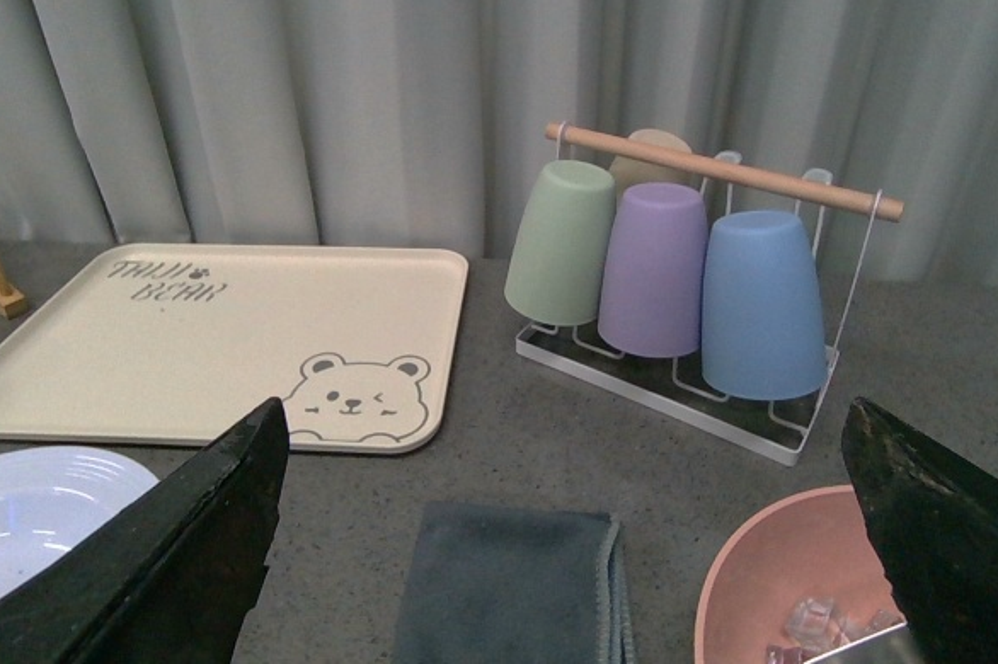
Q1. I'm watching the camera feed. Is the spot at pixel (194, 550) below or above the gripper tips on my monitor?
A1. below

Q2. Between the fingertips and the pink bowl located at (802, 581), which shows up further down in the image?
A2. the pink bowl located at (802, 581)

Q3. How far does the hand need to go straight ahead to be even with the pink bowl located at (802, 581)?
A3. 12.7 cm

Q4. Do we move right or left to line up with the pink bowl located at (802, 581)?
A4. right

